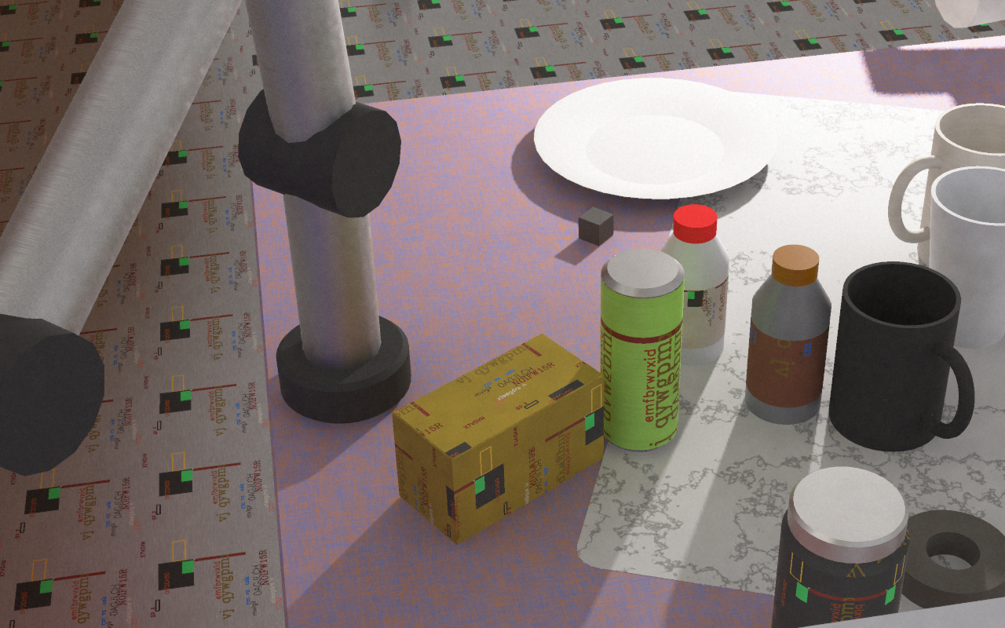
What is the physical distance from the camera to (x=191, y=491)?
8.050 ft

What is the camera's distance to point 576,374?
3.387 feet

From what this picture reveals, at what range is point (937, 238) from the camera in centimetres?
112.3

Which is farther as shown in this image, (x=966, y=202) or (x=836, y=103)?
(x=836, y=103)

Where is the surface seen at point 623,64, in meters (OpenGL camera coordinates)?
(0.266, 0.551, -3.549)

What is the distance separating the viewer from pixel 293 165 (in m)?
1.002

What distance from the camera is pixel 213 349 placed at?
2745 mm

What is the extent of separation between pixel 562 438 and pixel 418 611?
149 mm

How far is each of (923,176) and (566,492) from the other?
494mm

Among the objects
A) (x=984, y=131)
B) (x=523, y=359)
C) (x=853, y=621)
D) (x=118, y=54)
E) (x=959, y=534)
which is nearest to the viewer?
(x=853, y=621)

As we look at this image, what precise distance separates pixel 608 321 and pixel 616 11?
9.322 feet

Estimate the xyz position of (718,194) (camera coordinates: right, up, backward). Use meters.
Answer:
(0.180, 0.100, -1.339)

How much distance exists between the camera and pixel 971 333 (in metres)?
1.149

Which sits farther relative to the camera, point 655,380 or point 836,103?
point 836,103

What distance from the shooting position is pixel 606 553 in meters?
1.001

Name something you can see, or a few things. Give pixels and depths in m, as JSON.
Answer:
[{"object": "jar", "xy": [841, 549], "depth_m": 0.794}, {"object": "bottle", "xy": [700, 282], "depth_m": 1.110}]

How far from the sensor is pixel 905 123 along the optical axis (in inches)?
56.09

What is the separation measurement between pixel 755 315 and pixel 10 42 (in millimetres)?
3035
